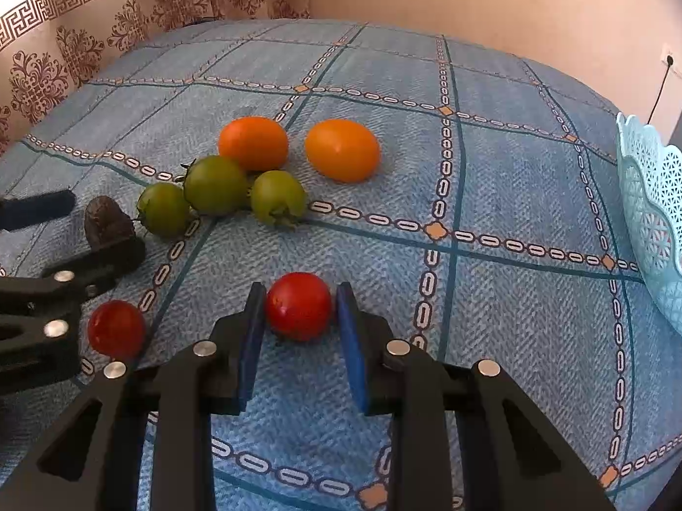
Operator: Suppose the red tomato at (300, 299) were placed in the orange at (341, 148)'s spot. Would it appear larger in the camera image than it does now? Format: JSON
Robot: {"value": "no"}
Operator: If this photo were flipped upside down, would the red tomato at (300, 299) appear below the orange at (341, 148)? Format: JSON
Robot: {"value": "no"}
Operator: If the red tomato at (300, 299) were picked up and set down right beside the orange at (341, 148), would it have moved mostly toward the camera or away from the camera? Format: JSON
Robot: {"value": "away from the camera"}
